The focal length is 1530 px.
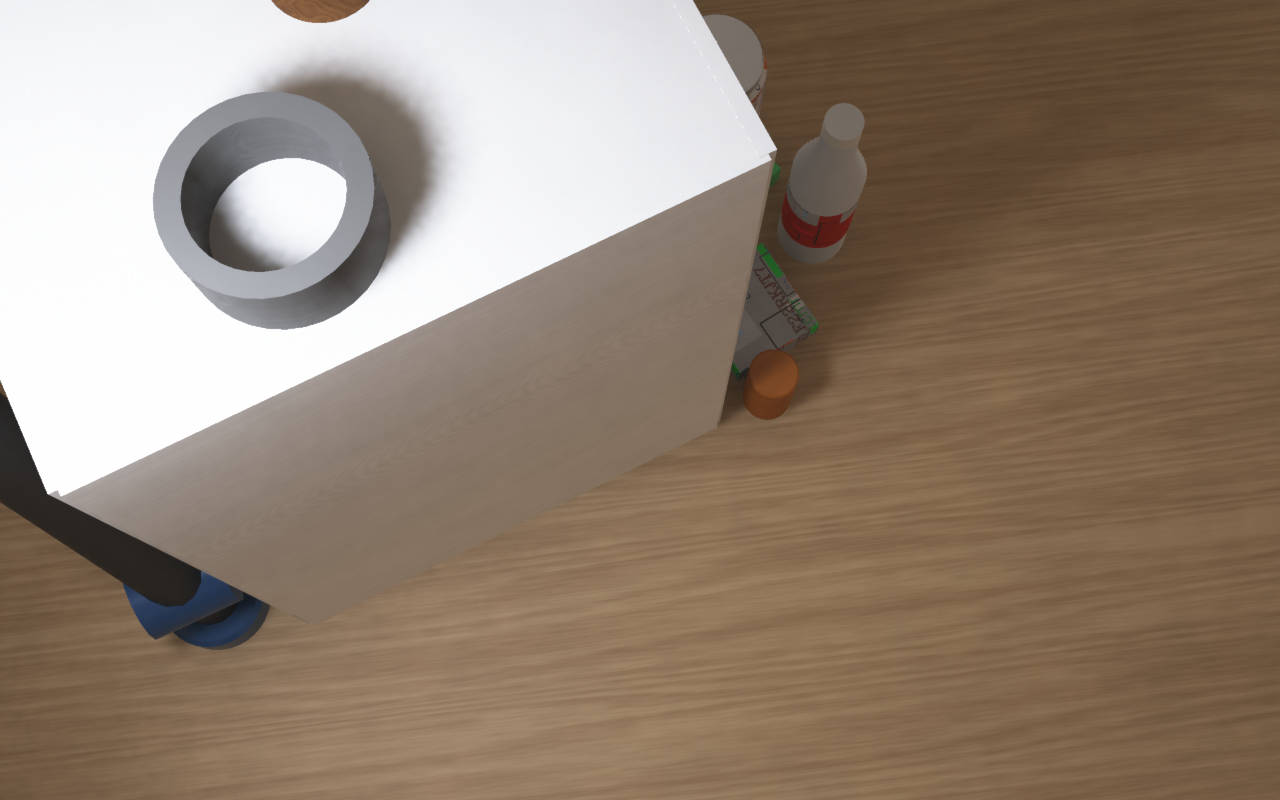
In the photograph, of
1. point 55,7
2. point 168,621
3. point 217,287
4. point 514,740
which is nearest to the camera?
point 217,287

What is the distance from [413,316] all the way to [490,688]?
0.594 m

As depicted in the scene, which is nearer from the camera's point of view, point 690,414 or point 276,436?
point 276,436

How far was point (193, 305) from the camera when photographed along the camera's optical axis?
0.740 metres

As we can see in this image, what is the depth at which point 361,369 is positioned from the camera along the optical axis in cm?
75.4

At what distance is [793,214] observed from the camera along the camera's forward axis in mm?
1272

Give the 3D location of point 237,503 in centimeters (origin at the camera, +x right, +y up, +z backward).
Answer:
(-22.5, -5.8, -85.9)

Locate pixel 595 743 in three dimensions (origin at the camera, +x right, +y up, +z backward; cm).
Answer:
(-3.6, -28.0, -125.2)

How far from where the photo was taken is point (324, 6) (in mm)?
761

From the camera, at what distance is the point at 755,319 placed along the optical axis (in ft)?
4.301

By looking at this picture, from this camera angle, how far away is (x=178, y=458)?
29.37 inches

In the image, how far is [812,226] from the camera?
1268mm

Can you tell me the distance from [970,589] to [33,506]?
2.441 ft

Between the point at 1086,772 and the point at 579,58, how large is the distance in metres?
0.777

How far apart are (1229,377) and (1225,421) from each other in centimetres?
4.0

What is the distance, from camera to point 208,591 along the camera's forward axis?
3.764ft

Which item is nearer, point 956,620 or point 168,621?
point 168,621
